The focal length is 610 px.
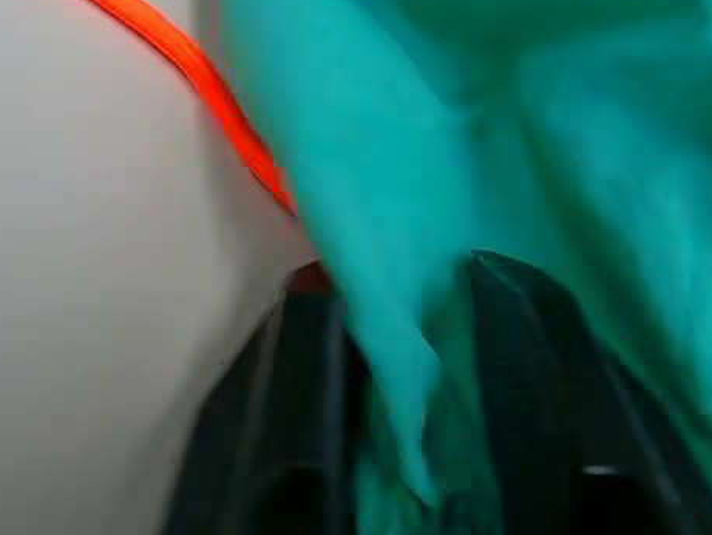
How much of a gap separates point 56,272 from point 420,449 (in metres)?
0.056

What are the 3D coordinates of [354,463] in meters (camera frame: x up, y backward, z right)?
(-0.022, -0.071, 0.000)

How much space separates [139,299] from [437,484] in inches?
1.92

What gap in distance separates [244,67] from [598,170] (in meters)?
0.055

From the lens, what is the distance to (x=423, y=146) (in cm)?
9.7

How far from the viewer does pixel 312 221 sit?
0.085 m

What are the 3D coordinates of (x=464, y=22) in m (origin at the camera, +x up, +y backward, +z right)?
(0.039, -0.095, 0.017)

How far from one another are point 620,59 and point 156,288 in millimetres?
75

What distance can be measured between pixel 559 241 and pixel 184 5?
0.251 ft

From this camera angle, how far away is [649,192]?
0.284 ft

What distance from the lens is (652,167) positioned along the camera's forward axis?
0.087m

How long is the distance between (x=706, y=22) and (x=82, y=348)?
95 millimetres

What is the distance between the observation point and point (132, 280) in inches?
3.55

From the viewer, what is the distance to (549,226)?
0.095 metres

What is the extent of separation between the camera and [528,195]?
9.7 centimetres

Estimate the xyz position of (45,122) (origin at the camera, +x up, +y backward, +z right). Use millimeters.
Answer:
(22, -95, -48)

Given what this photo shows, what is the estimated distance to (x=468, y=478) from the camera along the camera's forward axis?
0.257ft

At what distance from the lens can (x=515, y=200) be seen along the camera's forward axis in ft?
0.320
